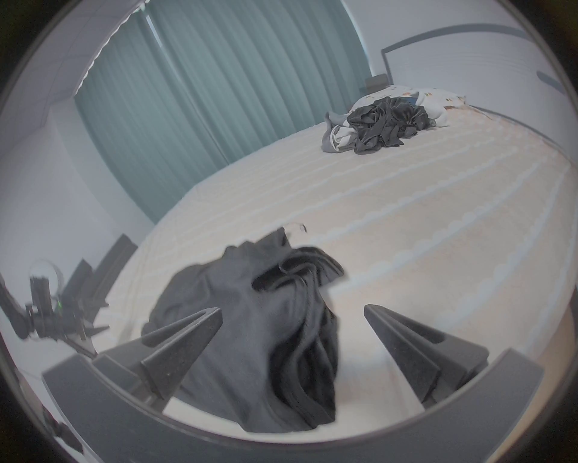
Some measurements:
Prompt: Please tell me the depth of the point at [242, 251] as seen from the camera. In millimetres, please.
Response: ~230mm

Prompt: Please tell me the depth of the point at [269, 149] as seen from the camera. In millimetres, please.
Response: ~934mm

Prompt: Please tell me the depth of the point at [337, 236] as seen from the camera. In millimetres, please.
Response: ~206mm

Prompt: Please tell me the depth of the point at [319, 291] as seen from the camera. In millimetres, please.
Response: ~161mm

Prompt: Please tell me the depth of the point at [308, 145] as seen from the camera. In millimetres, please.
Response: ~624mm

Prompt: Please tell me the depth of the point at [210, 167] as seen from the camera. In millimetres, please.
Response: ~1559mm

